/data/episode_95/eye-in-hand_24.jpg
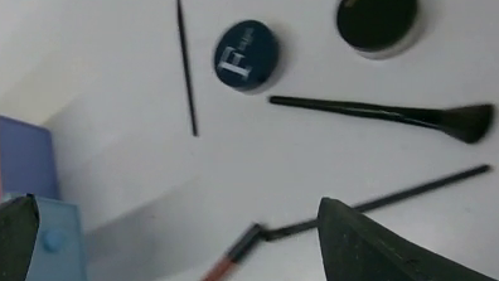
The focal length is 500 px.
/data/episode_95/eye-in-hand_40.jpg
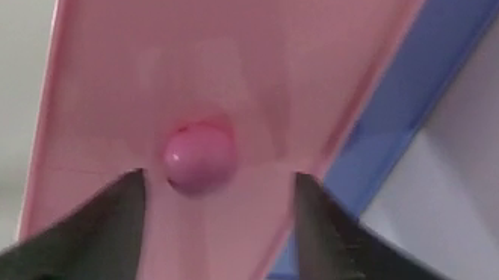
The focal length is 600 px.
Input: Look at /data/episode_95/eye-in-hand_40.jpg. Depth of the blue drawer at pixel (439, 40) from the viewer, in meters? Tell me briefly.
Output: Roughly 0.244 metres from the viewpoint.
